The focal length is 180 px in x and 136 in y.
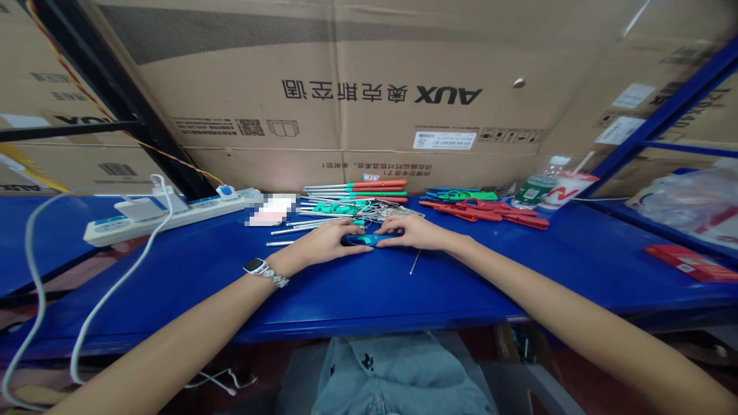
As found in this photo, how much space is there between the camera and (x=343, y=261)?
312 mm

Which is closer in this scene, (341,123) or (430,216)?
(341,123)

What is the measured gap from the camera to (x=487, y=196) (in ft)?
1.67

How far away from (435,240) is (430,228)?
0.03 m

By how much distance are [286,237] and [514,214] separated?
21.23 inches

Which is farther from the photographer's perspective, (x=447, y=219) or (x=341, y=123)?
(x=447, y=219)

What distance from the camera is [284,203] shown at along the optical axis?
460 millimetres

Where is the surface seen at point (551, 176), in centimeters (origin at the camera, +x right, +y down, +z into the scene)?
(44.1, -10.3, 46.2)

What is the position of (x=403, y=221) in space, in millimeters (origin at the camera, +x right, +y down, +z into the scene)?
(49, 32, 320)

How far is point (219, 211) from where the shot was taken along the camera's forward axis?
424 millimetres

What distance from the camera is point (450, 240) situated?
0.28 m

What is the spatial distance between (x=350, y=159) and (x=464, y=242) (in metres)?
0.35

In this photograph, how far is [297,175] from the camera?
48.8 cm

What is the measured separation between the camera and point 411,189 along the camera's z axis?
0.55m

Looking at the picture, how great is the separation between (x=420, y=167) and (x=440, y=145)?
0.08 m

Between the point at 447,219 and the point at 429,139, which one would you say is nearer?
the point at 429,139

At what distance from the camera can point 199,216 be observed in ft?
1.33

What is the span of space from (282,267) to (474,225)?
43.2 centimetres

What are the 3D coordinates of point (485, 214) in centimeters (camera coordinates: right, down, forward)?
(26.7, 2.3, 44.8)

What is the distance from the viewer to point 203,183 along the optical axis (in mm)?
489

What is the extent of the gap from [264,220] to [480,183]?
59.9 cm
